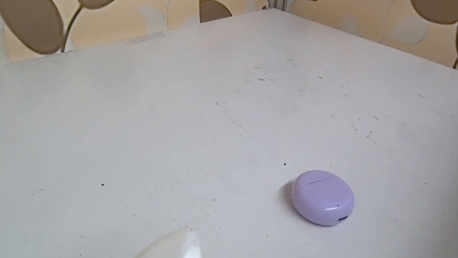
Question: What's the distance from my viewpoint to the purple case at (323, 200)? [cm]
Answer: 26.1 cm.

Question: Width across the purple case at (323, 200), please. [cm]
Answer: 4.6 cm.

